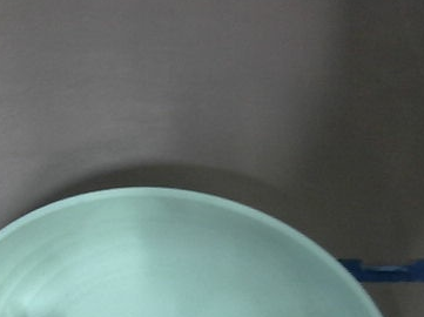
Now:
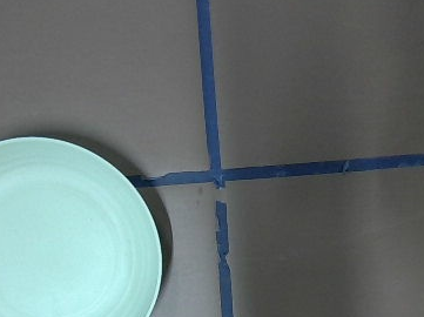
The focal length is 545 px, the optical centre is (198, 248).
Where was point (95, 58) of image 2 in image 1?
[302, 11]
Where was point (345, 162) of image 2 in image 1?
out of view
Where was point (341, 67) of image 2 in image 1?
out of view
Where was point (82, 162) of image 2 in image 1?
[256, 237]
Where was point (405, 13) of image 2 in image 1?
out of view
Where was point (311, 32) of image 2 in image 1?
out of view
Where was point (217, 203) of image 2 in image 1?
out of view
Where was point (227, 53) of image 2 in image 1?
out of view
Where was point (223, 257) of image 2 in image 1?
out of view
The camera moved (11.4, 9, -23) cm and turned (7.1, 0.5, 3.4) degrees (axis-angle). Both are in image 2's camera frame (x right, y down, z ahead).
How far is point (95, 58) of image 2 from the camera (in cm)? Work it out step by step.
Same point in image 1: (302, 11)
Lens distortion: small
Without the rotation = (302, 11) rotated by (-7.1, -0.5, -3.4) degrees = (281, 83)
Disparity in x = 281 - 95 = 186 px
Pixels from centre = 281 - 198 = 83 px
Depth = (focal length · move right - pixels from centre · move ahead) / disparity = (545 · 11.4 - 83 · (-23)) / 186 = (6213 - (-1909)) / 186 = 8122 / 186 = 43.7 cm
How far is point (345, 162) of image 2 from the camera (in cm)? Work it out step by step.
Same point in image 1: out of view, so can't triangulate
Depth by eye ≈ 44.8 cm
